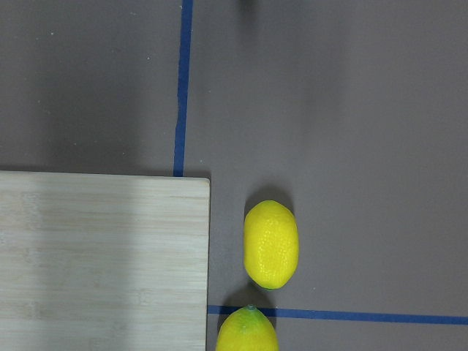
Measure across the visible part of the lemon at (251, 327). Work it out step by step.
Real size ≈ 5.1 cm
Opposite edges: (221, 327), (273, 327)
Size in the image = 273 − 221 = 52 px
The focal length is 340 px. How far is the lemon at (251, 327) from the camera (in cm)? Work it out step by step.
Depth = focal length × real size / size in the image = 340 × 5.1 / 52 = 33.3 cm
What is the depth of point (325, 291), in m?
0.36
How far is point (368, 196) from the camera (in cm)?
34.6
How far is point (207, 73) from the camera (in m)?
0.33
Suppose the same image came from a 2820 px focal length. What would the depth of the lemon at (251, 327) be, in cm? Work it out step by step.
Depth = focal length × real size / size in the image = 2820 × 5.1 / 52 = 276.6 cm
